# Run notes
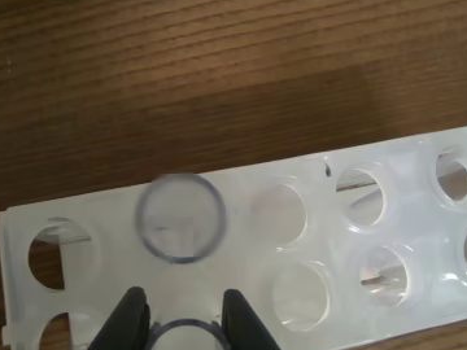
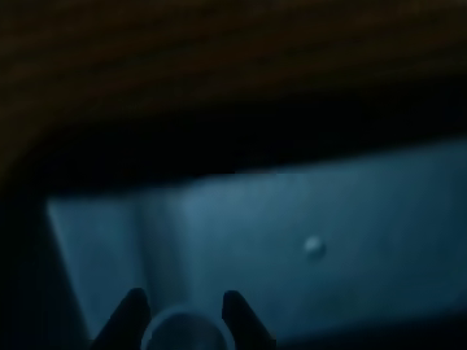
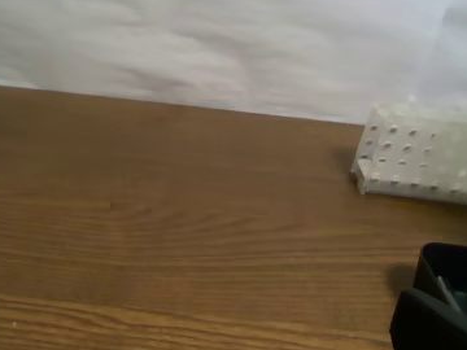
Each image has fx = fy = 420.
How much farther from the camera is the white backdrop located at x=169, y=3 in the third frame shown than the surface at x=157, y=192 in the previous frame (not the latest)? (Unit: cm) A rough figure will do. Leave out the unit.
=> 43
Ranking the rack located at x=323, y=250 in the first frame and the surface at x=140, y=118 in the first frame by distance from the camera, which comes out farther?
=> surface at x=140, y=118 in the first frame
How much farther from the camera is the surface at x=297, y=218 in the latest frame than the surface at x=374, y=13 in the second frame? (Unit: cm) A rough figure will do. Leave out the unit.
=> 33
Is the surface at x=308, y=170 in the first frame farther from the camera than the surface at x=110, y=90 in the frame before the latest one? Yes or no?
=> Yes
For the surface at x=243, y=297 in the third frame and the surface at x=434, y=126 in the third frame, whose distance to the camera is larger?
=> surface at x=434, y=126 in the third frame
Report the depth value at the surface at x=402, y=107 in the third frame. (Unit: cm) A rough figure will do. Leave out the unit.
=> 48
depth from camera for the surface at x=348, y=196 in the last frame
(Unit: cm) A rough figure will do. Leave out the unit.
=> 48
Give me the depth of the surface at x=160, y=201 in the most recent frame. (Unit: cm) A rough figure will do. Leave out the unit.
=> 42
